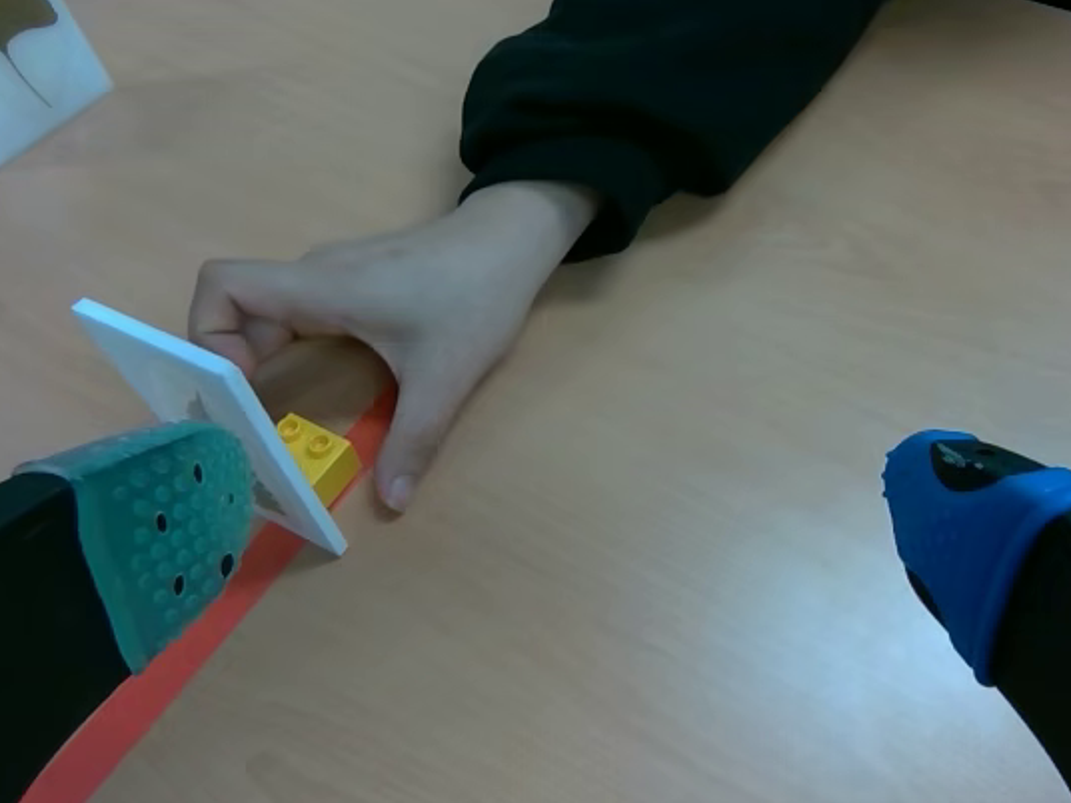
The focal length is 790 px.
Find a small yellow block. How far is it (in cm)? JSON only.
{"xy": [324, 454], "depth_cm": 31.4}
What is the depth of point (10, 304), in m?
0.376
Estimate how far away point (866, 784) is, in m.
0.273
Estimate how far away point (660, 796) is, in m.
0.270
